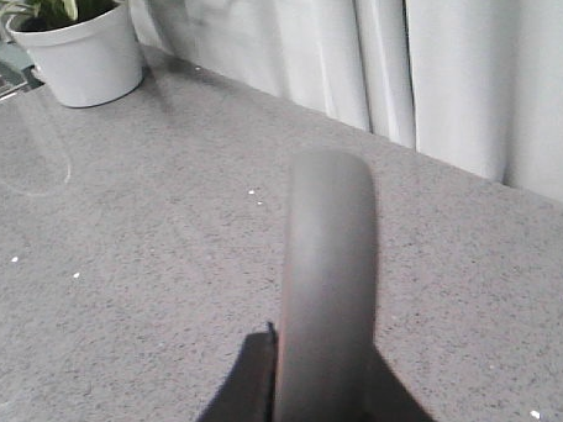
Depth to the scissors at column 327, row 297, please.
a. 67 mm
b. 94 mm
a. 67 mm
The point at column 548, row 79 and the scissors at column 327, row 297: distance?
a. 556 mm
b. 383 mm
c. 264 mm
a. 556 mm
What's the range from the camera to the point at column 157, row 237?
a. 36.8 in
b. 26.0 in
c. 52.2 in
b. 26.0 in
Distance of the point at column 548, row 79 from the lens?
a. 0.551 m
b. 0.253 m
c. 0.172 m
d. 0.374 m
a. 0.551 m
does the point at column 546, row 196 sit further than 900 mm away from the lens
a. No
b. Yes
a. No
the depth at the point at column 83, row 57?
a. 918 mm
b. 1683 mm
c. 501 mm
a. 918 mm
